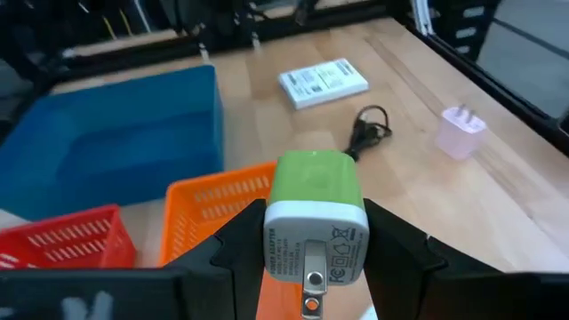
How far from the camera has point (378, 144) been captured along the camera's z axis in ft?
1.180

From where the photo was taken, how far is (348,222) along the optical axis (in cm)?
8.4

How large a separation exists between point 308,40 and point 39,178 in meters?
0.501

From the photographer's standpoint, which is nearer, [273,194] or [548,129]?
[273,194]

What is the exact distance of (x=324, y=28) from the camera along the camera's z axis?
1.997 ft

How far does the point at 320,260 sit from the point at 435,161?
295 millimetres

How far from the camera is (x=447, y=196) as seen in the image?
29.7 cm

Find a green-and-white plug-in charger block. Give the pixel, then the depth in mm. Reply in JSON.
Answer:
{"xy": [316, 213], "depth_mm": 84}

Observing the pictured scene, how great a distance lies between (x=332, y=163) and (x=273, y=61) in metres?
0.476

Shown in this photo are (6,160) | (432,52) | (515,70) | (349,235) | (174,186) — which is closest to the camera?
(349,235)

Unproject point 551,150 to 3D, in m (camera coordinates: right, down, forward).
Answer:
(0.300, -0.014, 0.323)

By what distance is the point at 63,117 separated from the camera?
0.423 metres

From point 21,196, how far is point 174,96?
0.722 feet

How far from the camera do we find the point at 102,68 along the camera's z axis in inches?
22.81

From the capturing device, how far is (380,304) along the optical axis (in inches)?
3.27

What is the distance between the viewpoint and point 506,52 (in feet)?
6.401

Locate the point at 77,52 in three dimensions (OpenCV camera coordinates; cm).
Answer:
(-47.8, -25.2, 65.0)

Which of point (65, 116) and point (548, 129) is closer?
point (548, 129)
